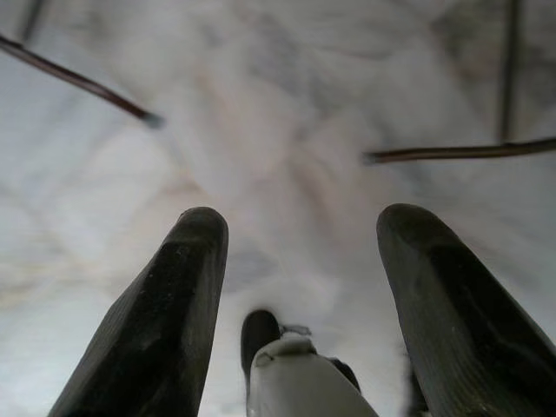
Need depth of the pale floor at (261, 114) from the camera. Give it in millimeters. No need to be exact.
about 769 millimeters
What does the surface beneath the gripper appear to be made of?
It appears to be made of marble or a marble-patterned material.
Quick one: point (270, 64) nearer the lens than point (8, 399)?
nope
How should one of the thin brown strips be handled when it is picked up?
Grip it gently across its width.
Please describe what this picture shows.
Two dark gripper fingers extend over a pale, mottled surface, with thin brown strips on the left and right and a white and black object at the bottom.
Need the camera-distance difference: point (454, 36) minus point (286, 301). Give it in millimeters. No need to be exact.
about 173 millimeters
